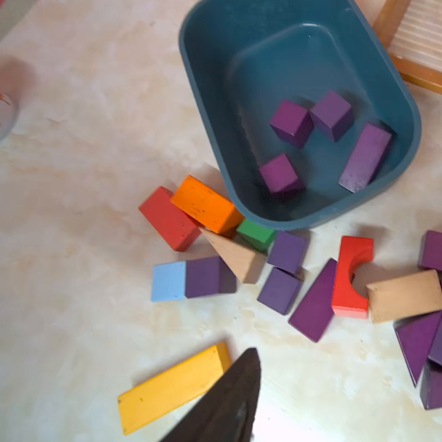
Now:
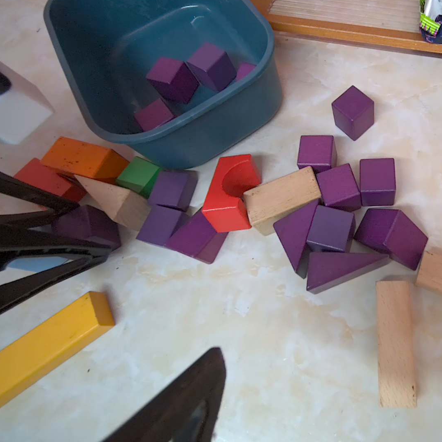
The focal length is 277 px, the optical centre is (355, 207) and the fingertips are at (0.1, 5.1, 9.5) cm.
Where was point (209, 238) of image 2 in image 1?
[328, 320]
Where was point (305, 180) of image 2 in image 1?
[431, 287]
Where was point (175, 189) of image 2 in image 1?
[294, 256]
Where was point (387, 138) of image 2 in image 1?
out of view
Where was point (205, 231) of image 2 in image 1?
[325, 314]
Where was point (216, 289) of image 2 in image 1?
[325, 364]
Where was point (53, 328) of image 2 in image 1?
[187, 372]
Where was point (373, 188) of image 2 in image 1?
out of view
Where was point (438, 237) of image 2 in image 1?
out of view
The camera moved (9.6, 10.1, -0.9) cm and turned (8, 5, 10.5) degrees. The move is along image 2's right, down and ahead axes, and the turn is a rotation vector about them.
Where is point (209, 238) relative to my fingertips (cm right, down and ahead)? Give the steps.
Match in image 1: (328, 320)
Lens distortion: small
With the camera's turn undone = (328, 320) rotated by (-8, -5, -10.5) degrees = (327, 375)
Disparity in y = 375 - 238 = 137 px
Pixels from centre = 375 - 207 = 168 px
Depth = (focal length * move down - pixels from centre * move ahead) / disparity = (277 * 10.1 - 168 * (-0.9)) / 137 = (2797.7 - (-151.2)) / 137 = 2948.9 / 137 = 21.5 cm
Right of the camera = (x - centre x) * depth / focal length = (209 - 355) * 21.5 / 277 = -11.3 cm
Down from the camera = (y - centre y) * depth / focal length = (238 - 207) * 21.5 / 277 = 2.4 cm
From the fingertips = (right, down, depth) - fingertips = (-11.3, 2.4, 21.5) - (0.1, 5.1, 9.5) = (-11.4, -2.7, 12.0) cm
Between the fingers? no
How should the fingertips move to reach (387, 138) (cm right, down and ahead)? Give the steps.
Match in image 1: out of view, so can't triangulate
Depth by eye: about 27.5 cm
Right of the camera: about 3.2 cm
Down from the camera: about -6.4 cm
From the fingertips = (right, down, depth) - fingertips = (3.2, -6.4, 27.5) - (0.1, 5.1, 9.5) = (3.1, -11.5, 18.0) cm
Between the fingers? no
